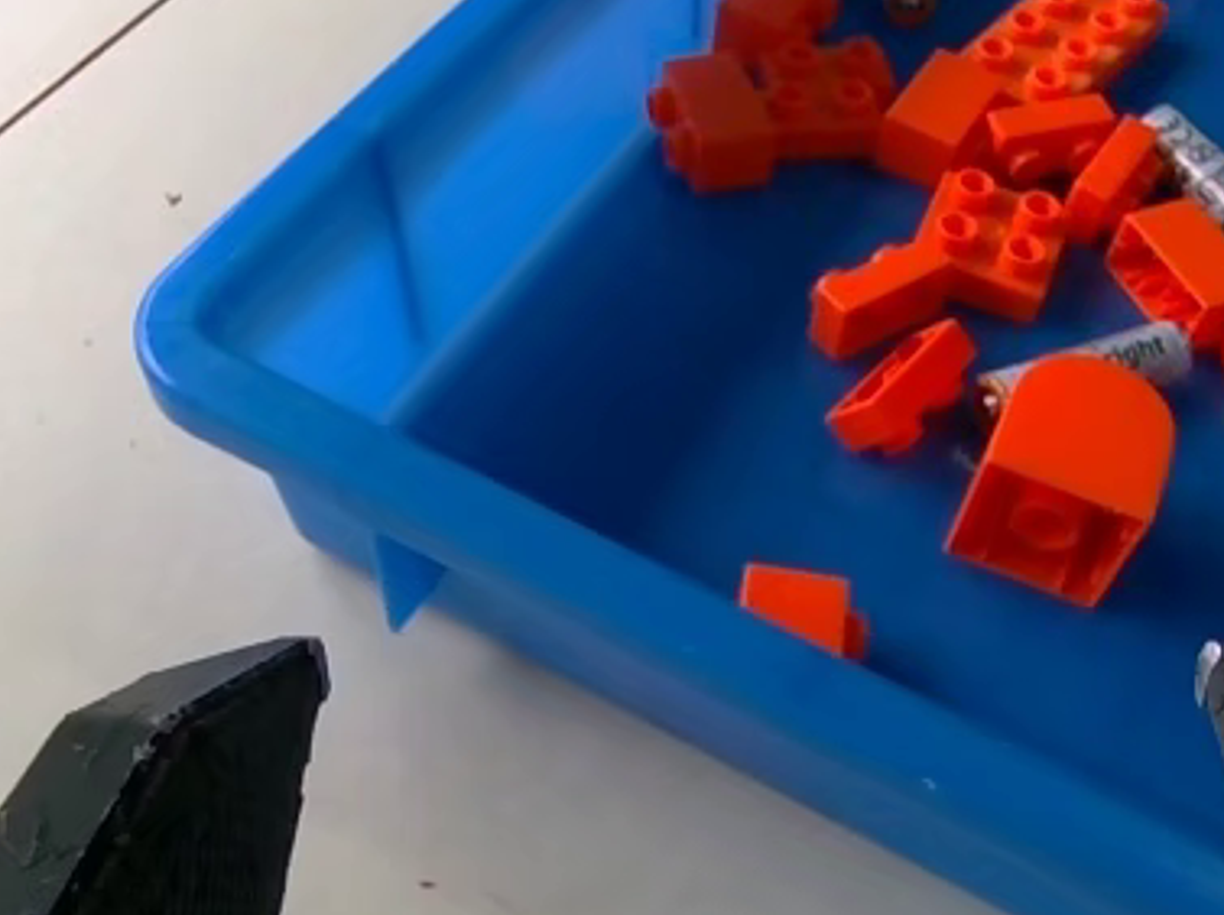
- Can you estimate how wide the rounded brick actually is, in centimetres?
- about 3.0 cm
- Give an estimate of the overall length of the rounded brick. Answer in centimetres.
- about 4.4 cm
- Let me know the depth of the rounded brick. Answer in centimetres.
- about 22.8 cm
